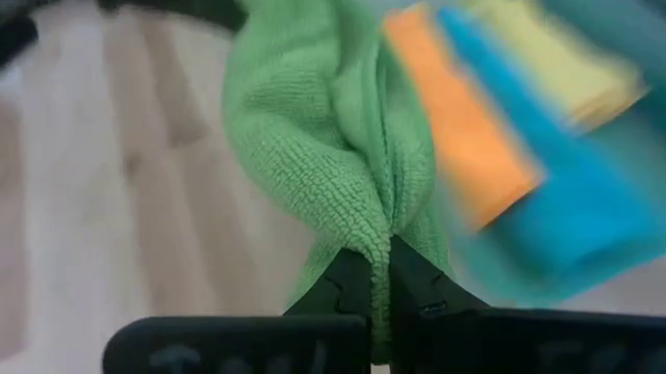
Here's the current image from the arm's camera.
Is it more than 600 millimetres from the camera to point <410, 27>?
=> no
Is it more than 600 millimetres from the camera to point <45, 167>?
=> no
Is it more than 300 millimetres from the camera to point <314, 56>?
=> no
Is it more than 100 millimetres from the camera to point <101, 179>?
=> yes
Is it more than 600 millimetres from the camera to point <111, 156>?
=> no
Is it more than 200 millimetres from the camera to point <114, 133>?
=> yes
